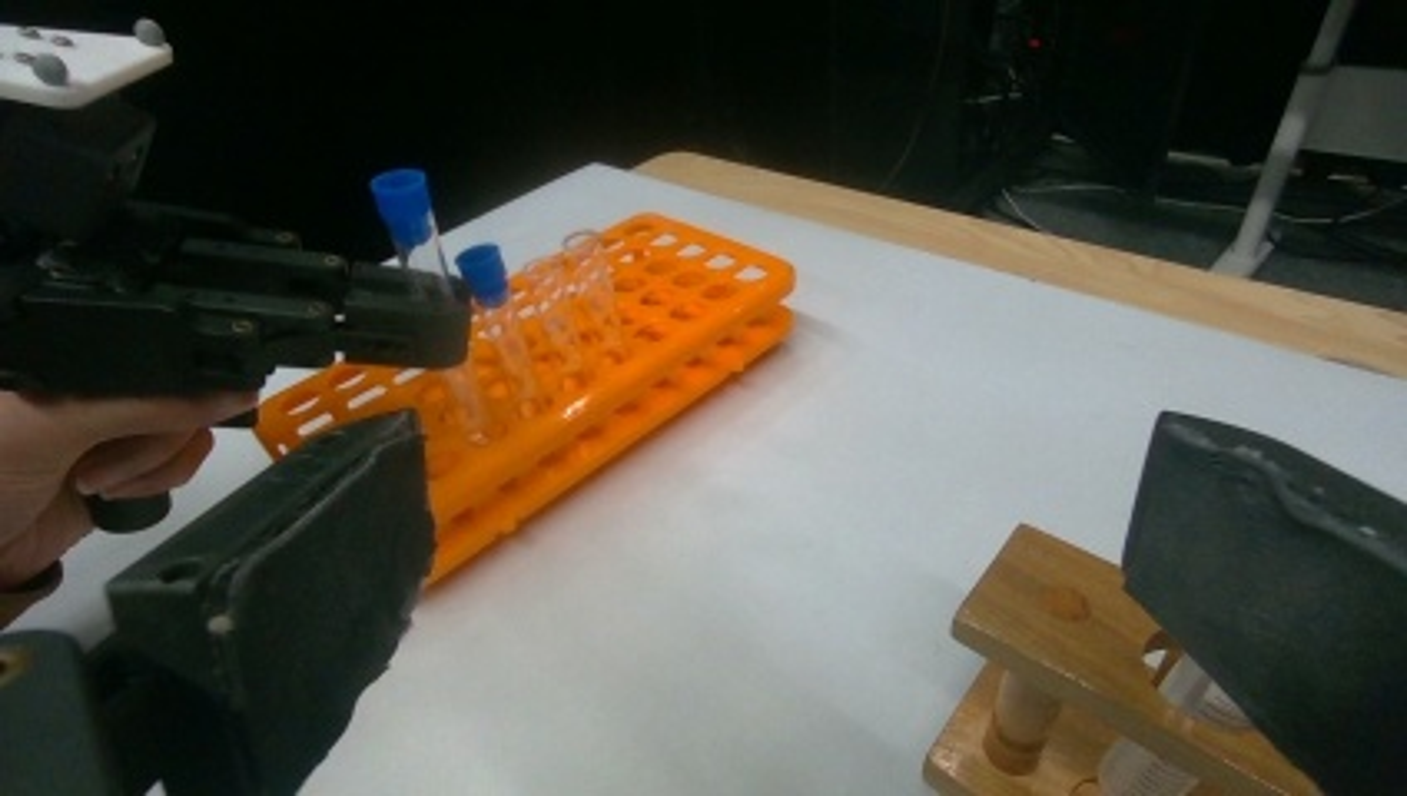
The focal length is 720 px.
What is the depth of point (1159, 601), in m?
0.083
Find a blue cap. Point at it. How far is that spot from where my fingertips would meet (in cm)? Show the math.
Where the fingertips would meet: at (759, 452), depth: about 11.2 cm
Blue cap: at (396, 187), depth: about 22.3 cm
Ahead = object depth - fingertip depth = 22.3 - 11.2 = 11.1 cm
Right of the fingertips: about -10.4 cm
Down from the fingertips: about -7.4 cm
Straight-line distance = sqrt(ahead^2 + right^2 + down^2) = sqrt(11.1^2 + (-10.4)^2 + (-7.4)^2) = 16.9 cm
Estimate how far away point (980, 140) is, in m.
1.689
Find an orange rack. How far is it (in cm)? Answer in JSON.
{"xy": [701, 286], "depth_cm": 36.1}
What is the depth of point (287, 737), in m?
0.062
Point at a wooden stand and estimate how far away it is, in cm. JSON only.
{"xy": [1076, 671], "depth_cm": 14.7}
